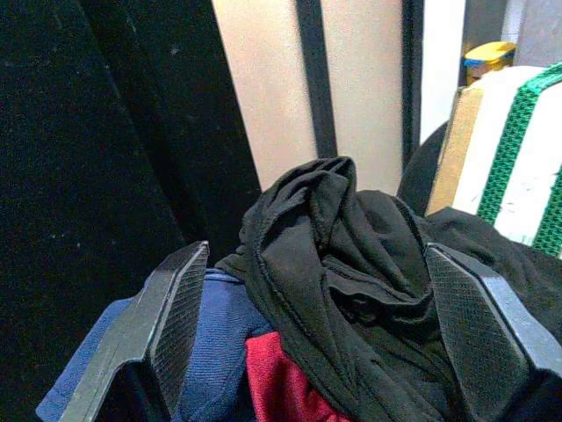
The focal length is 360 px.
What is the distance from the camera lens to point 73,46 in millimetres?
308

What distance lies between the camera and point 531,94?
0.716ft

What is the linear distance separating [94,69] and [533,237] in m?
0.372

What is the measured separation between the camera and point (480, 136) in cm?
24.2

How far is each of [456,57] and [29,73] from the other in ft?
3.243

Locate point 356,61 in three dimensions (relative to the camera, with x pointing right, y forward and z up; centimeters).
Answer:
(17.5, 81.8, 33.3)

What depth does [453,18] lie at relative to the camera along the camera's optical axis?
903 millimetres

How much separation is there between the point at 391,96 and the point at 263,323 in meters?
0.832

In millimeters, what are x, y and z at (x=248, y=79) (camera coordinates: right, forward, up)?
(-61, 695, 246)

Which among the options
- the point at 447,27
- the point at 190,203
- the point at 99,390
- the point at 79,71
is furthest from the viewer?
the point at 447,27

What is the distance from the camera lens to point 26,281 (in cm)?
34.0

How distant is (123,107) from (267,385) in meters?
0.290

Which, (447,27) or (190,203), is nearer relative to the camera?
(190,203)

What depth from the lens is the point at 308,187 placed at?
0.700ft

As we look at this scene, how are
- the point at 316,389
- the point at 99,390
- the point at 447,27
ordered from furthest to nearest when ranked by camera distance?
the point at 447,27
the point at 316,389
the point at 99,390

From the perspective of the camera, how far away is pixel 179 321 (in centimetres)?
8.4

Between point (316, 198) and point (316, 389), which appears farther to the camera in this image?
point (316, 198)

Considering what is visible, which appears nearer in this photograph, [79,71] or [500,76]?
[500,76]

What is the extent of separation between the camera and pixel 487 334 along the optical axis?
7.8 centimetres

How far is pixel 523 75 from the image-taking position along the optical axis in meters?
0.236

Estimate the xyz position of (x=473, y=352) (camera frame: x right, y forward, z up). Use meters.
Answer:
(0.046, 0.084, -0.035)

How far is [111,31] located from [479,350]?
0.367 metres

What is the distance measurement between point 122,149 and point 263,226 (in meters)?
0.236
